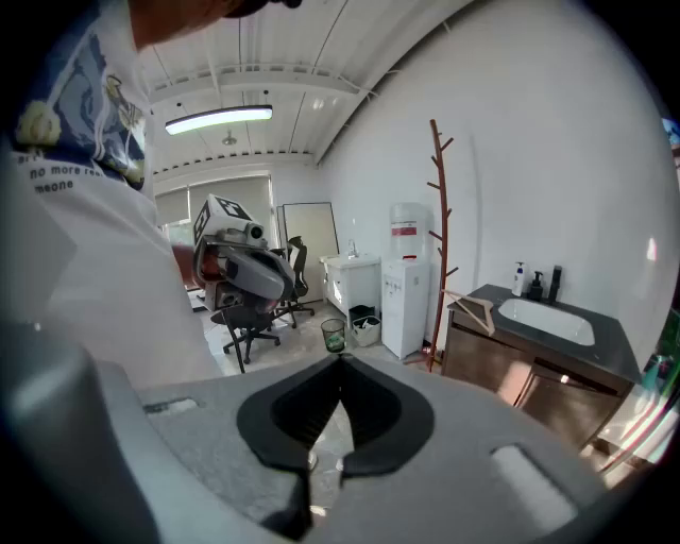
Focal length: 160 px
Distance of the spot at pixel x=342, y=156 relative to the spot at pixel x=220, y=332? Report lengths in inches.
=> Approximately 125.3 inches.
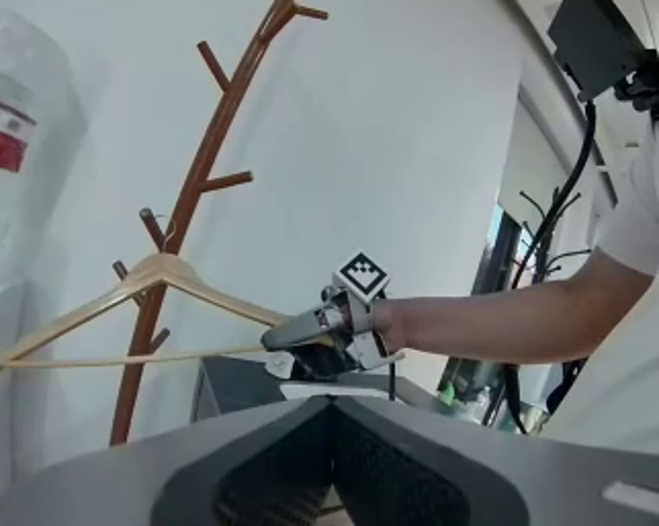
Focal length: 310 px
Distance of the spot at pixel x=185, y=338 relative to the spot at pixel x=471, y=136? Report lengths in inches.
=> Approximately 52.4 inches.
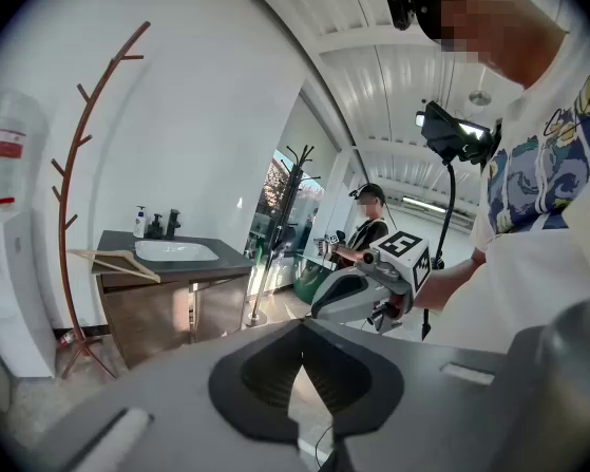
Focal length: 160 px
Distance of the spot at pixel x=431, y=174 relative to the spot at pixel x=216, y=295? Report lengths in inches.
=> Approximately 164.2 inches.
